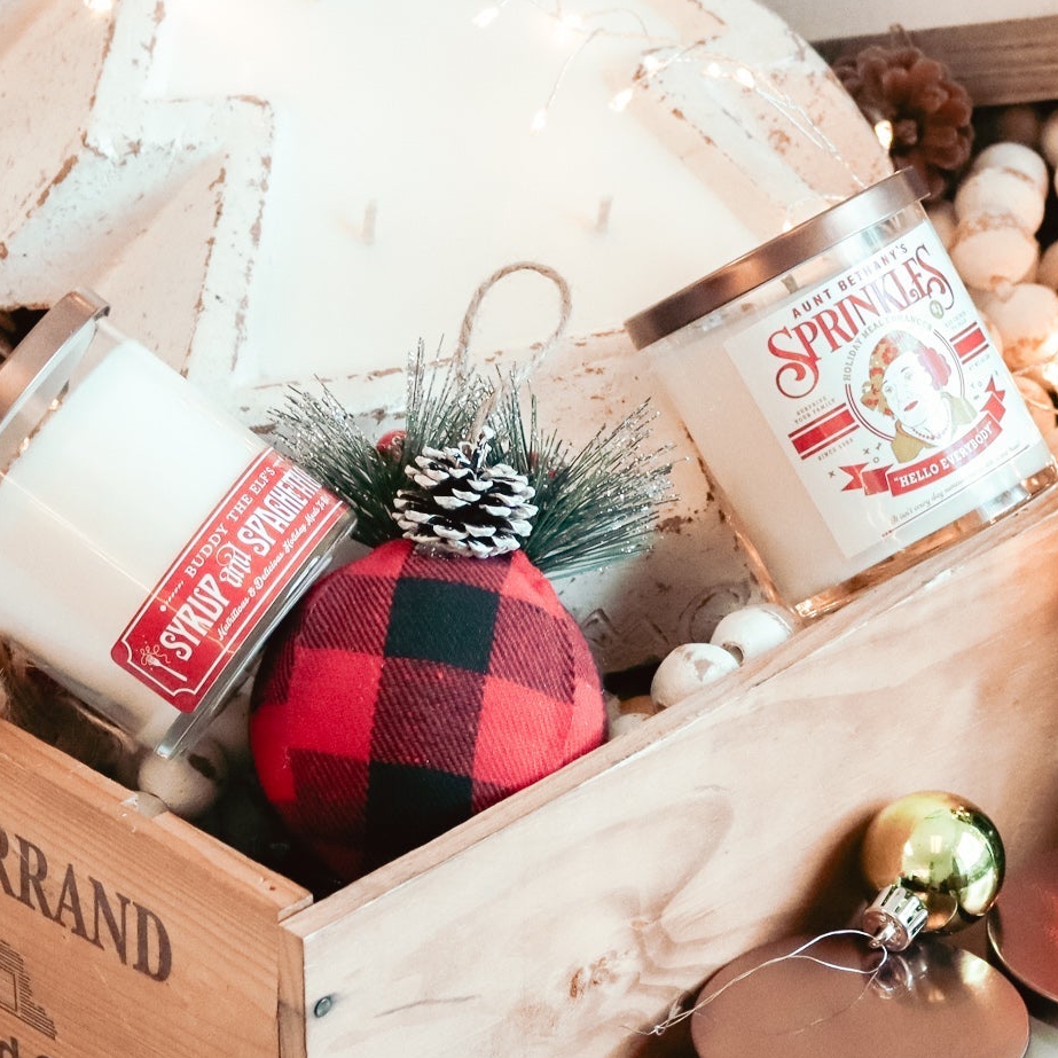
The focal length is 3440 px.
Operator: What's the straight distance from the glass candle jar at [114, 529] over to the pine sprig ornament topper at [483, 472]?
(A) 16.1 centimetres (B) 5.0 centimetres (C) 2.8 centimetres (D) 9.0 centimetres
Robot: (D)
Operator: What's the straight distance from the white wooden tree candle at [365, 29] over to the spot at [973, 1055]?
(A) 16.1 centimetres (B) 35.3 centimetres (C) 3.3 centimetres (D) 7.3 centimetres
Robot: (B)
Operator: What's the straight distance from the spot at [872, 824] over to the spot at [663, 8]?
(A) 26.0 centimetres (B) 53.1 centimetres (C) 12.7 centimetres
Robot: (A)
